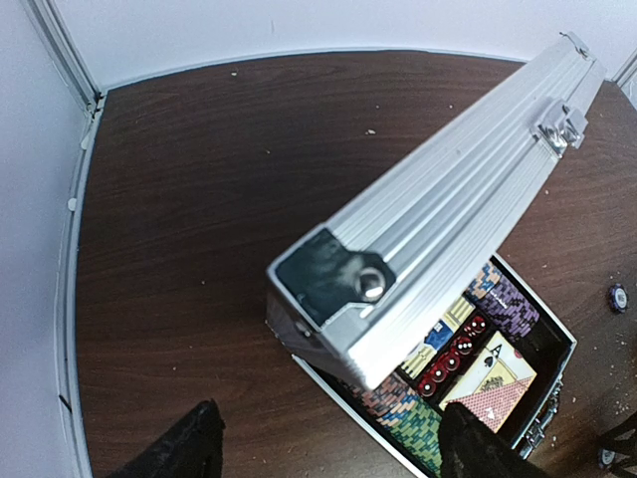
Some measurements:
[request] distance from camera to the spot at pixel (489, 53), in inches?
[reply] Estimated at 19.8 in.
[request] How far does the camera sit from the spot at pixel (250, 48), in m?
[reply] About 0.442 m.
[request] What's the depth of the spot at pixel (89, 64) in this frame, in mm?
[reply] Looks like 371 mm.
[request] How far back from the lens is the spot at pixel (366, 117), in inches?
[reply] Estimated at 15.8 in.
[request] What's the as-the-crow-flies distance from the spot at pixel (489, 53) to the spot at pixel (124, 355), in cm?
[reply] That's roughly 72.0 cm.
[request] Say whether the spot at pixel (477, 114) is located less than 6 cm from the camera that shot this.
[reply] no
